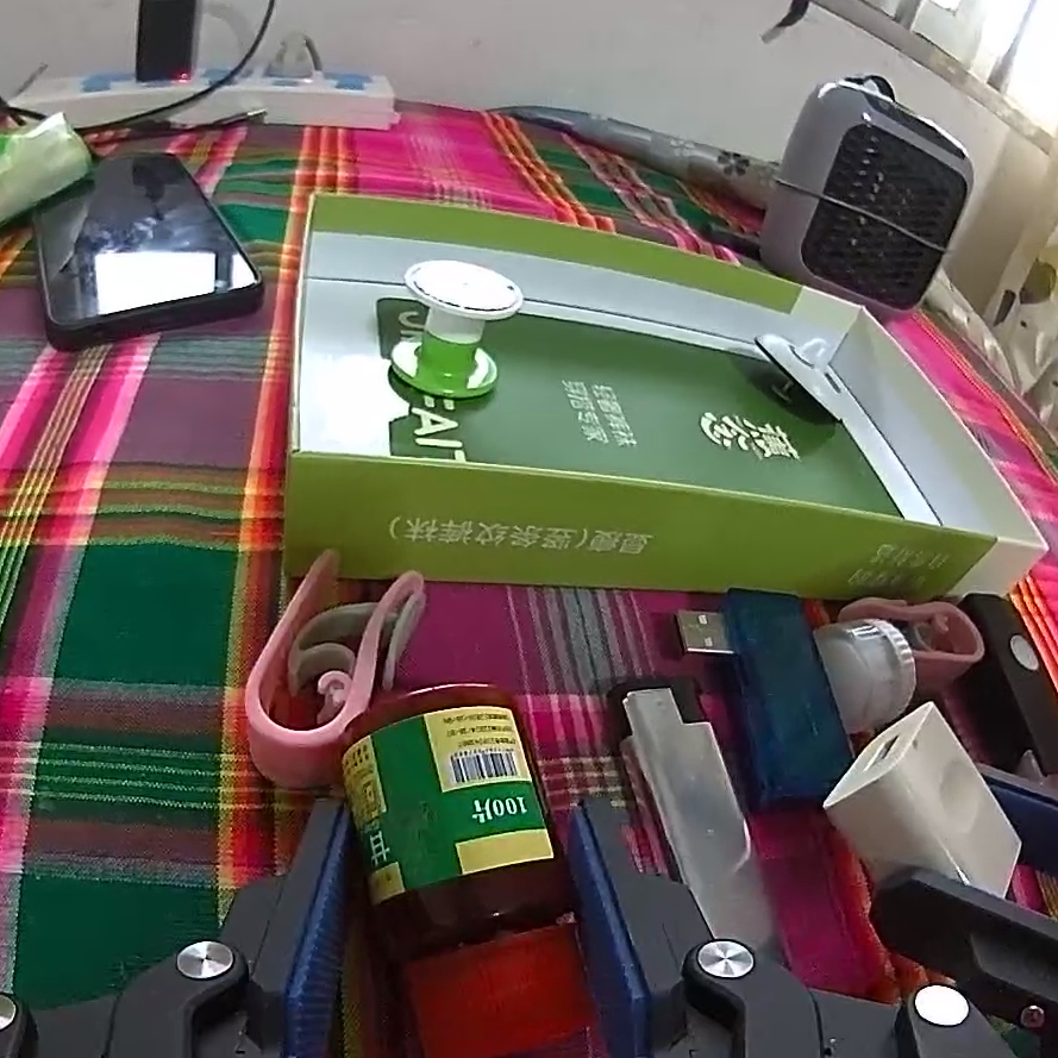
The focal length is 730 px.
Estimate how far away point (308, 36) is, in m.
0.415
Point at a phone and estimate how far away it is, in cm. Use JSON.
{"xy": [131, 254], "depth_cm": 21.9}
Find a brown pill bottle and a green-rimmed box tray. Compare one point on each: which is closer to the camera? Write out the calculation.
Brown pill bottle: at (468, 882), depth ≈ 10.1 cm
Green-rimmed box tray: at (639, 446), depth ≈ 21.2 cm
Comparison: 10.1 < 21.2
Closer: brown pill bottle
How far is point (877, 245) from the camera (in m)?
0.316
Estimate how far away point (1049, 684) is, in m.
0.167
